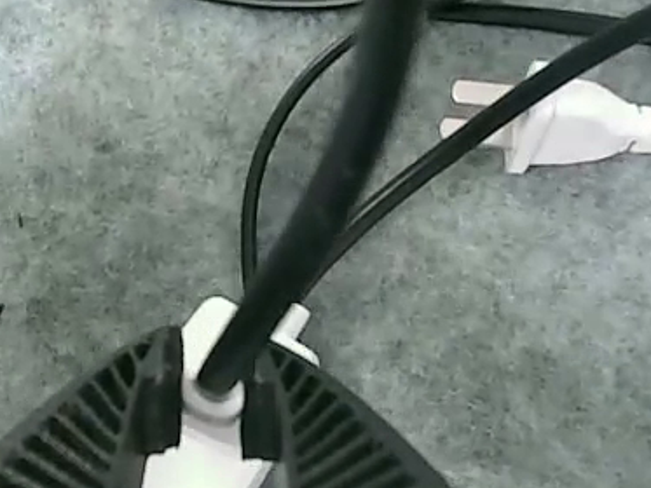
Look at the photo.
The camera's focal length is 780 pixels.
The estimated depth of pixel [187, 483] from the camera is 0.153 metres.
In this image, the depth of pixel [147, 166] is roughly 0.189 metres.
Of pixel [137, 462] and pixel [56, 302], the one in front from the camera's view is pixel [137, 462].
